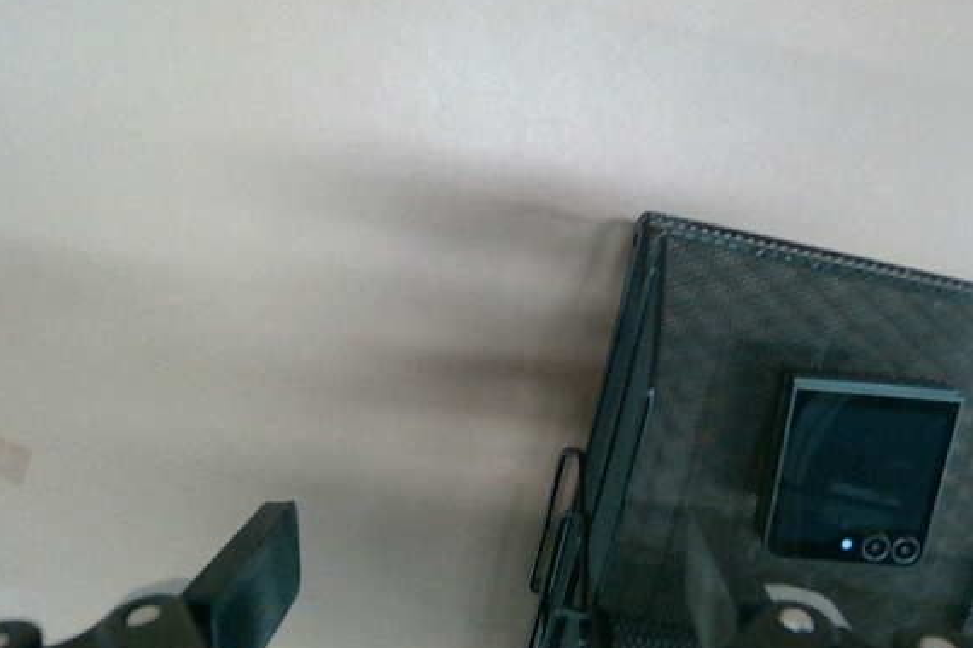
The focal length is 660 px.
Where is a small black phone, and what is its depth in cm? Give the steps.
Location: (864, 471)
Edge pixels: (777, 453), (938, 490)
Span in the image = sqrt((938 - 777)^2 + (490 - 453)^2) = 165 px
Physical span: about 7.3 cm
Depth = focal length * physical span / span in the image = 660 * 7.3 / 165 = 29.2 cm
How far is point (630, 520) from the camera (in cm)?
36.8
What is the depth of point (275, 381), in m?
0.35
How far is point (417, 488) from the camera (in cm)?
36.8
